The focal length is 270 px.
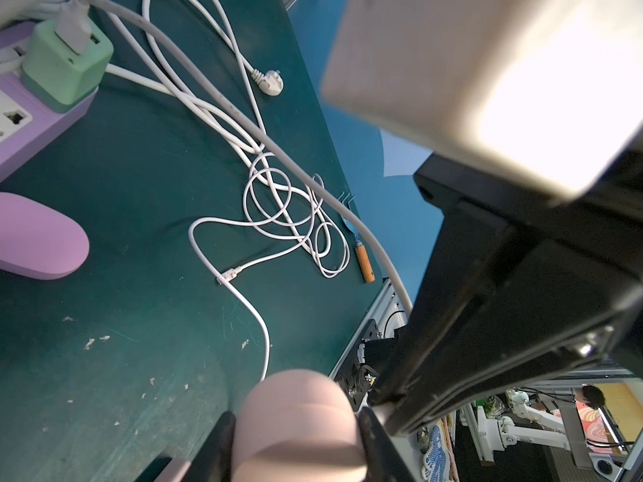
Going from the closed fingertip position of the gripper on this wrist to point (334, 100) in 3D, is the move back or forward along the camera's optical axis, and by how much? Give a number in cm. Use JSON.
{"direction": "back", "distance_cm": 3.5}

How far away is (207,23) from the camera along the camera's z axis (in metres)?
0.380

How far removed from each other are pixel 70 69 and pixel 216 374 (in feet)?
0.789

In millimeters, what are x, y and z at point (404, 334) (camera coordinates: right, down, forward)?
(33, 36, 111)

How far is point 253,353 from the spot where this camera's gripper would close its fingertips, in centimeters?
22.1

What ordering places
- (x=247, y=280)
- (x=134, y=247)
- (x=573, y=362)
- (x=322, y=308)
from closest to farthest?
1. (x=573, y=362)
2. (x=134, y=247)
3. (x=247, y=280)
4. (x=322, y=308)

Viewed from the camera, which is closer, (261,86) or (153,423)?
(153,423)

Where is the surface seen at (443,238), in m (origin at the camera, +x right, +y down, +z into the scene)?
(0.046, 0.000, 0.109)

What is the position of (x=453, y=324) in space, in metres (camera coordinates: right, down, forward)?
(0.048, 0.029, 0.102)

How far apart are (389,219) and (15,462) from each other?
2.303ft

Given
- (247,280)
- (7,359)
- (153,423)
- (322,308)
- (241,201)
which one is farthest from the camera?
(322,308)

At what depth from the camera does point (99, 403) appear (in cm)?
16.5

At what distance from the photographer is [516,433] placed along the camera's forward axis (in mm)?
1142

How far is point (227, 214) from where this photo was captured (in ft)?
1.031

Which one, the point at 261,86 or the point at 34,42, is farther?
the point at 261,86

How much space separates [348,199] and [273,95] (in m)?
0.275

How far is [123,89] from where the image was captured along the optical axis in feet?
0.804

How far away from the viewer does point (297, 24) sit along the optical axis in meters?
0.666

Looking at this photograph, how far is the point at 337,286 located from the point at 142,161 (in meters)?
0.358

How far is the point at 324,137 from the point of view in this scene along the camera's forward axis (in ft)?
2.090

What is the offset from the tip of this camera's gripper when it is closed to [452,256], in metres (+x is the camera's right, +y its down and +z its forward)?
(0.057, -0.052, 0.014)

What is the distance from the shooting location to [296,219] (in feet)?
1.436

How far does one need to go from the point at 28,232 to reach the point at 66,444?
12.5 centimetres

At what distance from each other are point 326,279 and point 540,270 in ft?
1.293

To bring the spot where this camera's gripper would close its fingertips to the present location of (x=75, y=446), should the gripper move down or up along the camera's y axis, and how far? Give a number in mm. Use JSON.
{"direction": "down", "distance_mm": 64}

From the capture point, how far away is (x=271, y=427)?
71 mm

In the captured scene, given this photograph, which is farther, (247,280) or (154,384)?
(247,280)
